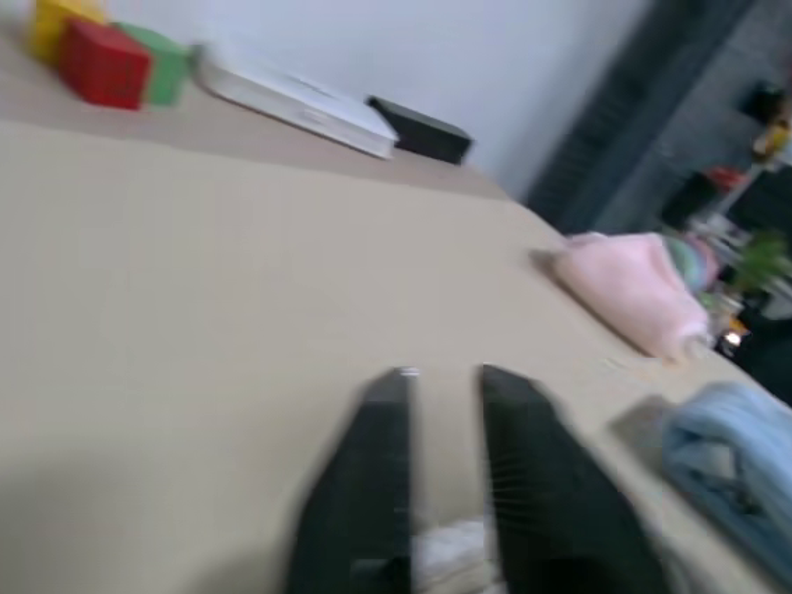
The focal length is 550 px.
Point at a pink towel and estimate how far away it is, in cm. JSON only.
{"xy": [625, 278], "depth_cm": 51.7}
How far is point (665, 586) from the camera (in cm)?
6.2
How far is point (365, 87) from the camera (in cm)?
70.1
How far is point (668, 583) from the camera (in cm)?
6.2
